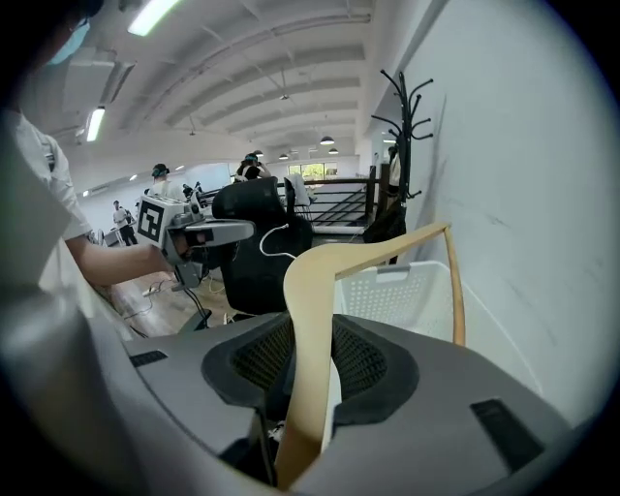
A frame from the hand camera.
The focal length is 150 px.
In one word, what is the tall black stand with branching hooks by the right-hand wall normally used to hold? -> Coats
Which one's further back, point (307, 299) or point (414, 276)? -> Point (414, 276).
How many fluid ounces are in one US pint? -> 16 fluid ounces
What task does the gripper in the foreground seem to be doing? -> Holding a clothes hanger
Looking at this photo, is point (368, 315) or point (217, 276) farther from where the picture was taken? -> Point (217, 276).
Quick one: depth of point (263, 253)? -> 60.1 cm.
Depth ordering question: the basket at (407, 291) in front of point (408, 121) relative to the camera? (Y/N) -> Y.
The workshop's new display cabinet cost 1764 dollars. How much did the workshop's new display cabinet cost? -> 1764 dollars
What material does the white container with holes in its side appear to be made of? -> Plastic
